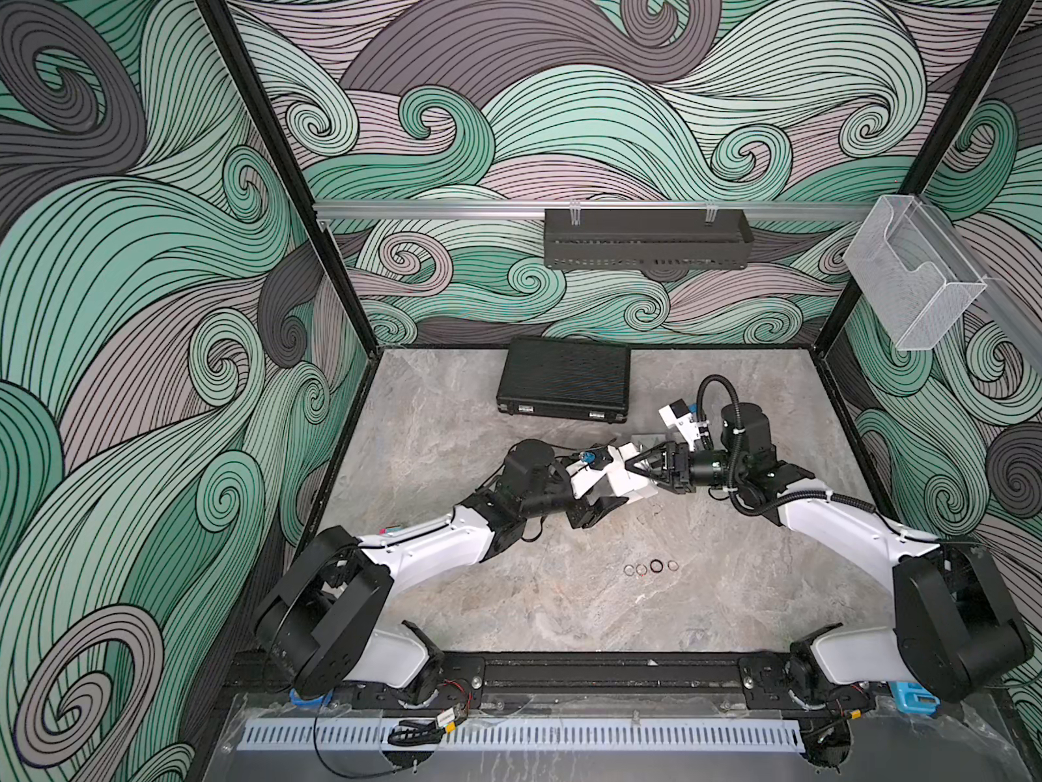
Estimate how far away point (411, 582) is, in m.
0.512
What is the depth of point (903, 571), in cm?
44.1
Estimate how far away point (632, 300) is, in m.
1.181
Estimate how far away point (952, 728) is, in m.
0.708
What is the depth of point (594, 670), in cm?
77.2
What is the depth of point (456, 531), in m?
0.574
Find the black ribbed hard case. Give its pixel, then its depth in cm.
(559, 386), 112.5 cm
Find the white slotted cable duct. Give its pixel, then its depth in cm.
(516, 735), 70.9 cm
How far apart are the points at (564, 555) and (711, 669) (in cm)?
30.4
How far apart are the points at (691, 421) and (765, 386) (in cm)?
46.7
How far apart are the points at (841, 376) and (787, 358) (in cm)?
14.1
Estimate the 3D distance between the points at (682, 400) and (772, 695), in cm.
47.7
